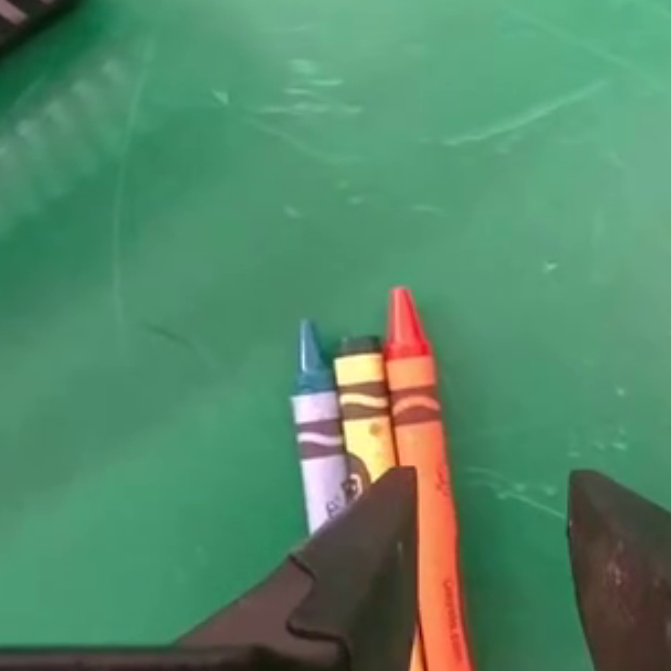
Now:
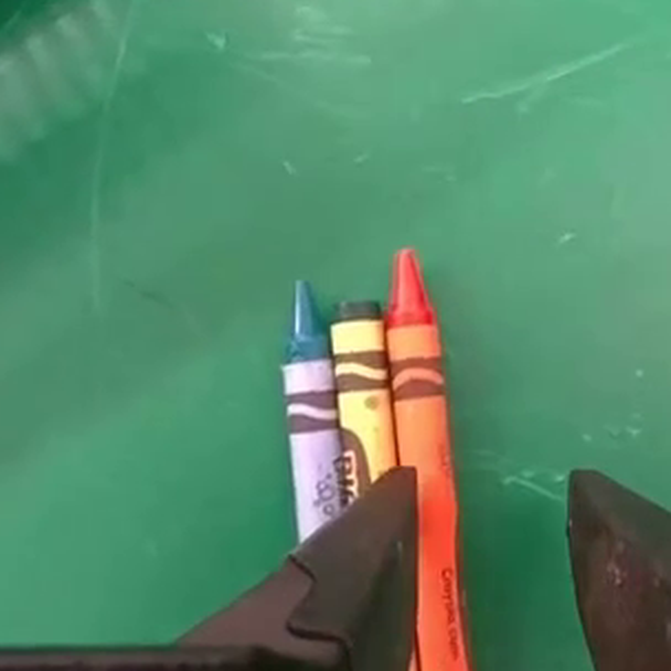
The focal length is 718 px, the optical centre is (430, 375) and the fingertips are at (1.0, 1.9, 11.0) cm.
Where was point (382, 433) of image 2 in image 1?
[385, 456]
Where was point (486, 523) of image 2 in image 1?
[484, 535]
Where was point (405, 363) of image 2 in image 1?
[403, 391]
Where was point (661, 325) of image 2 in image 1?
[641, 346]
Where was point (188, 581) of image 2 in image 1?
[212, 597]
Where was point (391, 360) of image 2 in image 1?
[391, 390]
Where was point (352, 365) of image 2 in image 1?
[355, 395]
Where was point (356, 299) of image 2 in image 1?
[356, 334]
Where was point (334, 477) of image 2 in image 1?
[342, 499]
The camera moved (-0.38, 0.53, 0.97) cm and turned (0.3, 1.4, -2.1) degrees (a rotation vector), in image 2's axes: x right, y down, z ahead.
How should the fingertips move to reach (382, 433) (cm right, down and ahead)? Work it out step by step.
In image 1: (385, 456)
Lens distortion: small
Corrected for the turn = (385, 456) rotated by (-0.3, -1.4, 2.1) degrees = (364, 458)
Shift in y = 458 - 433 = 25 px
Pixels from centre = 458 - 375 = 83 px
Depth = (focal length * move down - pixels from centre * move ahead) / shift = (718 * 0.53 - 83 * 0.97) / 25 = (380.54 - 80.51) / 25 = 300.03 / 25 = 12.0 cm
Right of the camera = (x - centre x) * depth / focal length = (382 - 430) * 12.0 / 718 = -0.8 cm
Down from the camera = (y - centre y) * depth / focal length = (433 - 375) * 12.0 / 718 = 1.0 cm
Offset = (right, down, depth) - fingertips = (-0.8, 1.0, 12.0) - (1.0, 1.9, 11.0) = (-1.8, -0.9, 1.0) cm
Between the fingers? maybe
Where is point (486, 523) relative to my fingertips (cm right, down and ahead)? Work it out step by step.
In image 1: (484, 535)
Lens distortion: small
Corrected for the turn = (484, 535) rotated by (-0.3, -1.4, 2.1) degrees = (460, 540)
Shift in x = 460 - 486 = -26 px
Pixels from centre = 460 - 430 = 30 px
Depth = (focal length * move right - pixels from centre * move ahead) / shift = (718 * (-0.38) - 30 * 0.97) / (-26) = (-272.84 - 29.1) / (-26) = -301.94 / (-26) = 11.6 cm
Right of the camera = (x - centre x) * depth / focal length = (486 - 430) * 11.6 / 718 = 0.9 cm
Down from the camera = (y - centre y) * depth / focal length = (523 - 375) * 11.6 / 718 = 2.4 cm
Offset = (right, down, depth) - fingertips = (0.9, 2.4, 11.6) - (1.0, 1.9, 11.0) = (-0.1, 0.5, 0.6) cm
Between the fingers? yes
